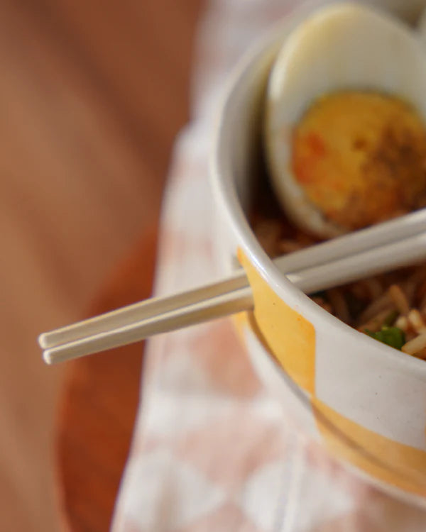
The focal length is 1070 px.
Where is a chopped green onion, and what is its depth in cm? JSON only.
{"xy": [389, 336], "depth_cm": 31.3}
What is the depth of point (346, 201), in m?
0.371
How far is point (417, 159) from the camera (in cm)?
38.3
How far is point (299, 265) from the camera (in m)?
0.316
